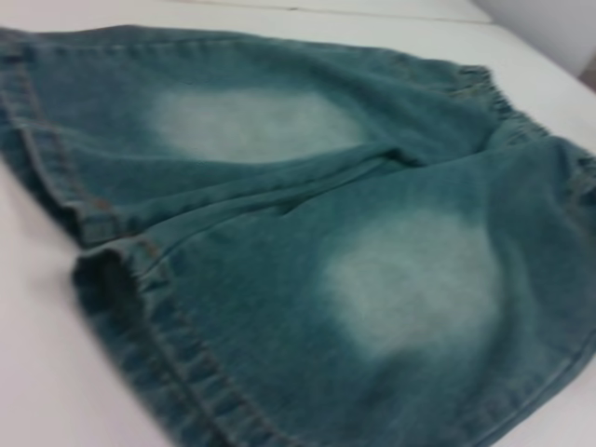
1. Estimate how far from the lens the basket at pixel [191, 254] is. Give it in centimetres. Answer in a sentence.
I can't find the basket in this picture.
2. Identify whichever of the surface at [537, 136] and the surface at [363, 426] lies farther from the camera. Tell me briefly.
The surface at [537, 136], I'd say.
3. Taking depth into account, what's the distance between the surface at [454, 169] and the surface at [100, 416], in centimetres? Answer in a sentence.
I get 30.2 cm.
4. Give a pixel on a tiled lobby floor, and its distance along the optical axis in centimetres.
I don't see the tiled lobby floor anywhere in the frame.
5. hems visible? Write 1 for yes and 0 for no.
1
